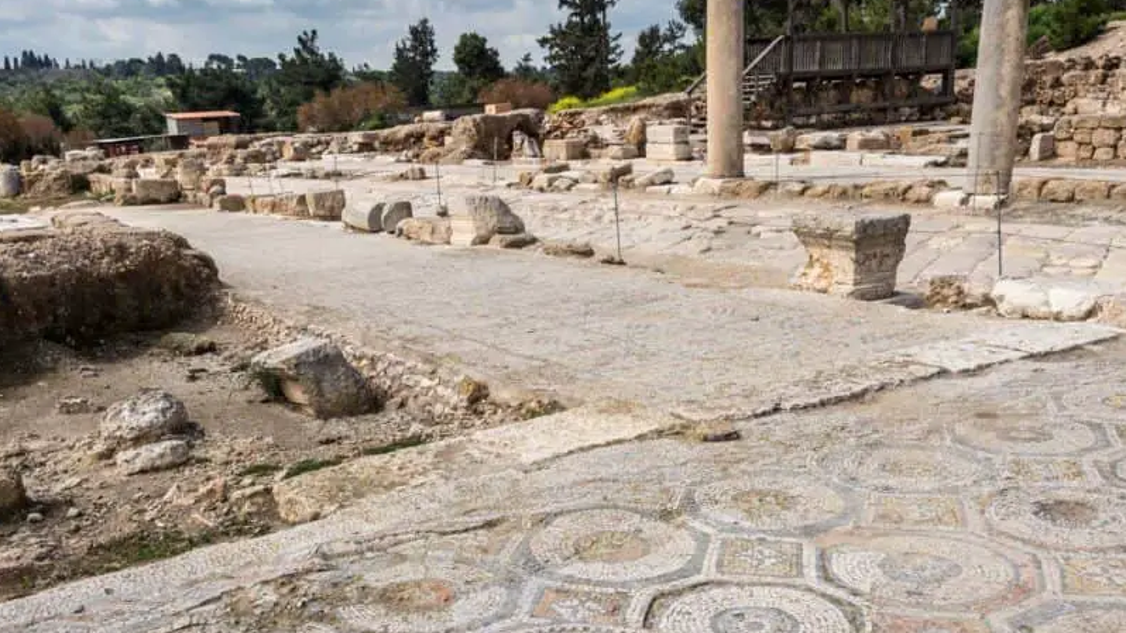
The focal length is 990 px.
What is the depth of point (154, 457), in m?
5.051
